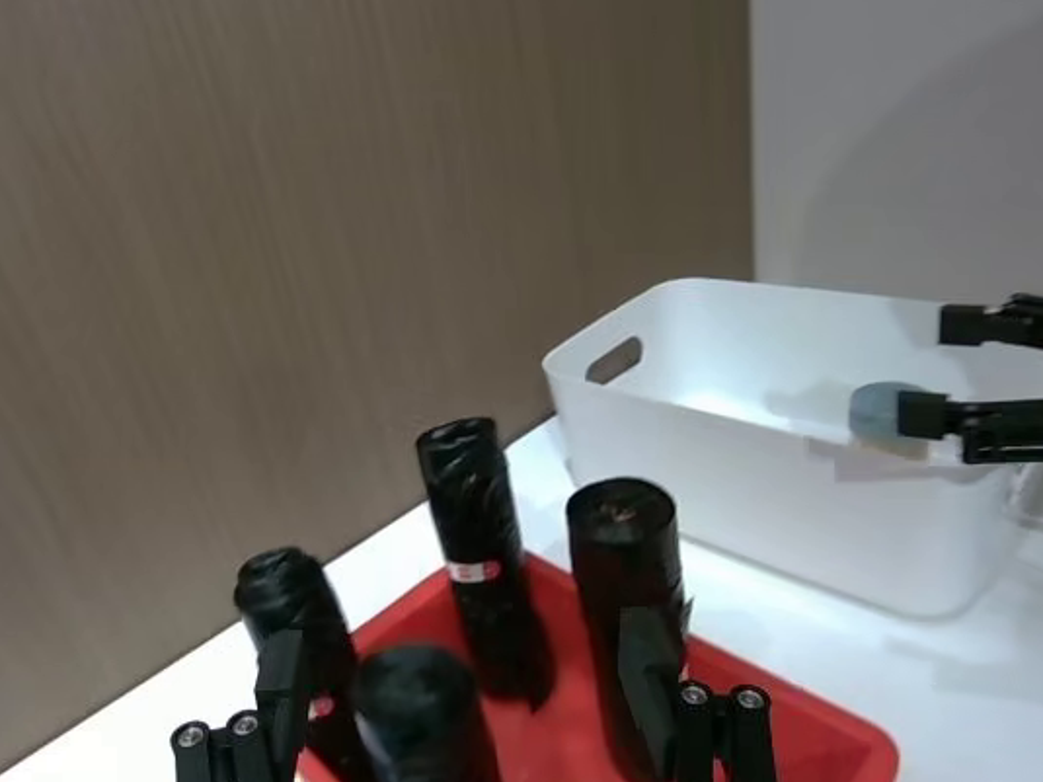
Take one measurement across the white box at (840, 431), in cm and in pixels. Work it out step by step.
Physical span ≈ 29.6 cm
Edge pixels: (572, 339), (1013, 490)
Apparent span = √((1013 − 572)² + (490 − 339)²) = 466 px
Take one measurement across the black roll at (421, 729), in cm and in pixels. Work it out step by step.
Physical span ≈ 4.1 cm
Edge pixels: (366, 746), (480, 713)
Apparent span = √((480 − 366)² + (746 − 713)²) = 119 px
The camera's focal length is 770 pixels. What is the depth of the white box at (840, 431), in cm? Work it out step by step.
Depth = focal length × physical span / apparent span = 770 × 29.6 / 466 = 48.9 cm
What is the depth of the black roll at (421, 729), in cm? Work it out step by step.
Depth = focal length × physical span / apparent span = 770 × 4.1 / 119 = 26.5 cm
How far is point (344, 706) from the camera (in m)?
0.361
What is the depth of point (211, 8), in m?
0.458
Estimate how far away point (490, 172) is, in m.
0.619
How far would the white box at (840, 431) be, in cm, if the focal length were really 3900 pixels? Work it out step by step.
Depth = focal length × physical span / apparent span = 3900 × 29.6 / 466 = 247.7 cm
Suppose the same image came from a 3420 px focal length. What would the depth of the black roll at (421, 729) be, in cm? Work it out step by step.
Depth = focal length × physical span / apparent span = 3420 × 4.1 / 119 = 117.8 cm
